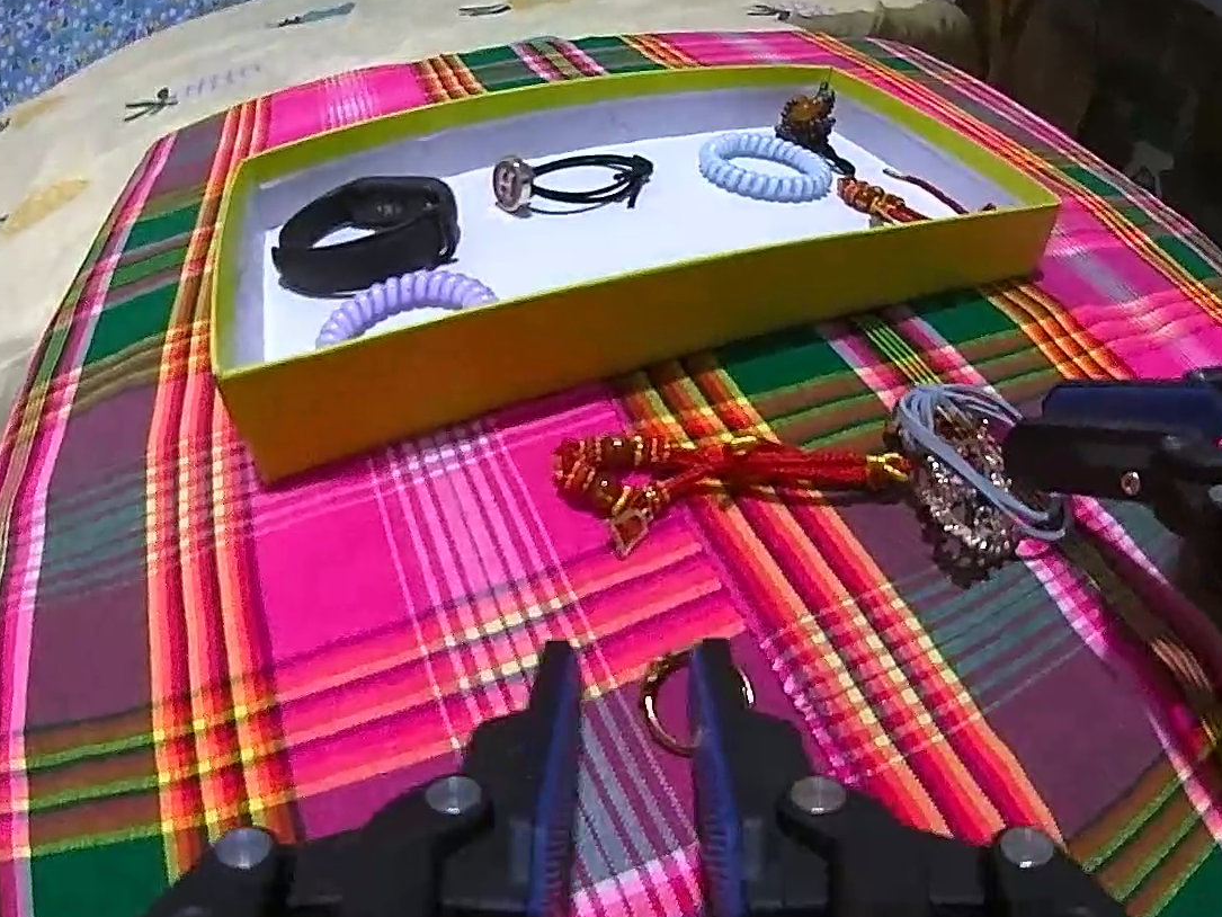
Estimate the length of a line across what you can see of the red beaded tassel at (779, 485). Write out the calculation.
Physical size ~ 7.9 cm
Edge pixels: (567, 499), (909, 477)
Size in pixels = sqrt((909 - 567)**2 + (499 - 477)**2) = 343 px
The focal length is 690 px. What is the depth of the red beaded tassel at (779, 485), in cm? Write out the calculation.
Depth = focal length * physical size / size in pixels = 690 * 7.9 / 343 = 15.9 cm
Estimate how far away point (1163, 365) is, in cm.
20.2
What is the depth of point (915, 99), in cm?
36.8
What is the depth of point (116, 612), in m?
0.13
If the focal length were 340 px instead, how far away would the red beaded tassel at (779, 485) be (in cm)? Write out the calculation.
Depth = focal length * physical size / size in pixels = 340 * 7.9 / 343 = 7.8 cm
